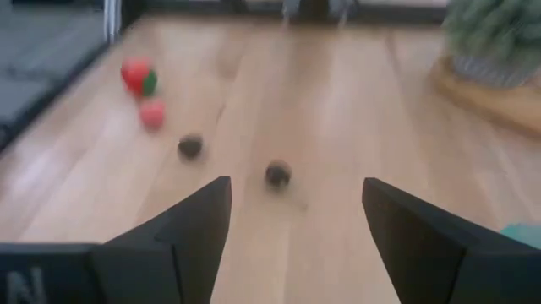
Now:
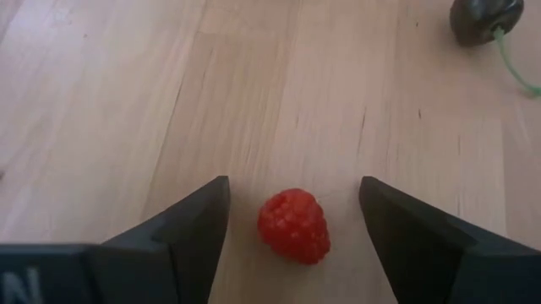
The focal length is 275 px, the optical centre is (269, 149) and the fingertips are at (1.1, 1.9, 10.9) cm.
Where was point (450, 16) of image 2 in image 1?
[266, 175]
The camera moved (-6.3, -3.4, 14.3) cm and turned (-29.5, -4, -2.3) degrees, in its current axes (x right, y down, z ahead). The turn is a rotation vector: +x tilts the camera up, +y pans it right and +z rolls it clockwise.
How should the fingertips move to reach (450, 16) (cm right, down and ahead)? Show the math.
Match in image 1: (266, 175)
Lens distortion: small
Corrected for the turn = (266, 175) rotated by (29.5, 4, 2.3) degrees = (288, 26)
Disparity in x = 288 - 450 = -162 px
Pixels from centre = 288 - 269 = 19 px
Depth = (focal length * move right - pixels from centre * move ahead) / disparity = (275 * (-6.3) - 19 * 14.3) / (-162) = (-1732.5 - 271.7) / (-162) = -2004.2 / (-162) = 12.4 cm
Right of the camera = (x - centre x) * depth / focal length = (450 - 269) * 12.4 / 275 = 8.2 cm
Down from the camera = (y - centre y) * depth / focal length = (16 - 149) * 12.4 / 275 = -6.0 cm
From the fingertips = (right, down, depth) - fingertips = (8.2, -6.0, 12.4) - (1.1, 1.9, 10.9) = (7.1, -7.9, 1.5) cm
Between the fingers? no
